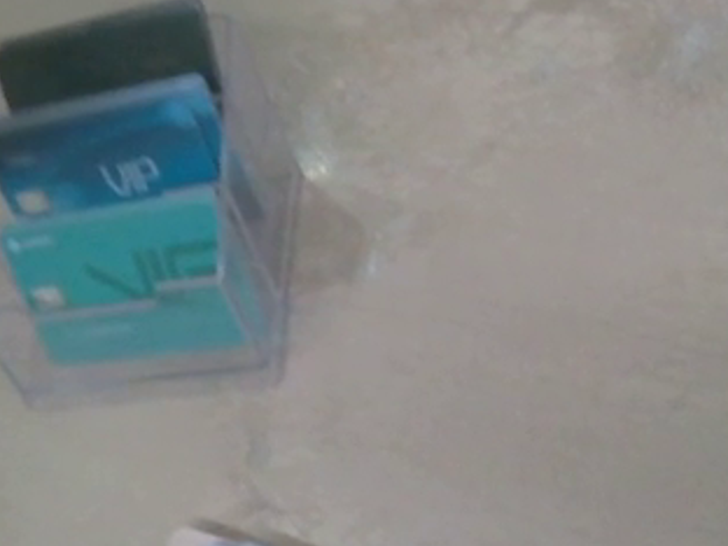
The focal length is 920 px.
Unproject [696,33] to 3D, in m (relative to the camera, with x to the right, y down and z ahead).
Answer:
(0.122, -0.088, 0.341)

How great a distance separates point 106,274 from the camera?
32.7cm

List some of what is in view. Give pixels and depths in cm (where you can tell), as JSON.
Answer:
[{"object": "clear box", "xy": [136, 236]}, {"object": "card holder", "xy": [138, 283], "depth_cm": 32.6}]

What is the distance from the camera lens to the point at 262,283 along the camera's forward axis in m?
0.321

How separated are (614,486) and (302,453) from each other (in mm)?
103

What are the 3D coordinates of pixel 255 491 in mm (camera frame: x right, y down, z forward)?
(-36, 73, 304)

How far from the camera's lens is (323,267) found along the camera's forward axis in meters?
0.342

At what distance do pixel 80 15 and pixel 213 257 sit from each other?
0.721 ft

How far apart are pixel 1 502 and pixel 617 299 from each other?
0.232m

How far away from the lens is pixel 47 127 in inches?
12.92

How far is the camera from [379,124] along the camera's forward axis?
0.369 meters

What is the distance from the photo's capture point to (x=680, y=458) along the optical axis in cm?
26.4

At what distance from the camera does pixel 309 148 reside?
37.4 centimetres

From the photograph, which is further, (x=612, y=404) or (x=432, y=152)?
(x=432, y=152)

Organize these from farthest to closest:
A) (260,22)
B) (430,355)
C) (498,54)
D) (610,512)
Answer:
(260,22)
(498,54)
(430,355)
(610,512)

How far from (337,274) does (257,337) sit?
41 millimetres

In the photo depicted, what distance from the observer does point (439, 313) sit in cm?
31.6

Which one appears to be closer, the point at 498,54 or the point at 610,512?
the point at 610,512
